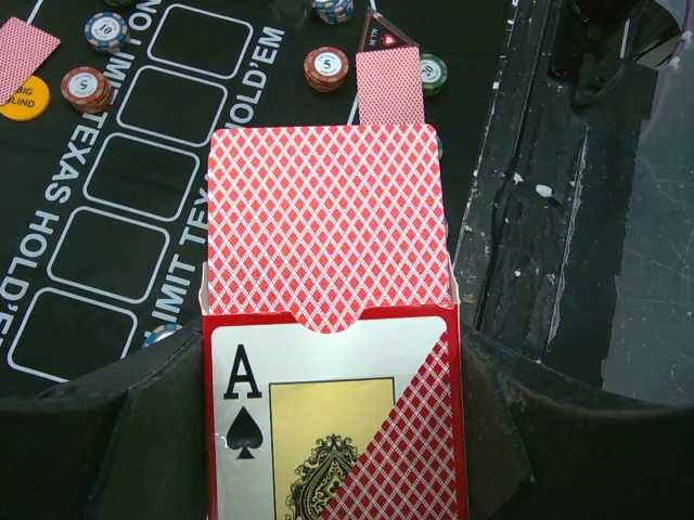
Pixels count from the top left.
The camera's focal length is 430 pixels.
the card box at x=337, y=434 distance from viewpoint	10.1cm
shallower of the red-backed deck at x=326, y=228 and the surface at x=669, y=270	the red-backed deck at x=326, y=228
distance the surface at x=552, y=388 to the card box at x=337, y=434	5.0cm
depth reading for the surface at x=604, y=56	45.5cm
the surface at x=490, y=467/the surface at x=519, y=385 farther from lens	the surface at x=519, y=385
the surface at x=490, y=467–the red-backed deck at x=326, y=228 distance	8.7cm
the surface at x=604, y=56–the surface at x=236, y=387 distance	54.5cm
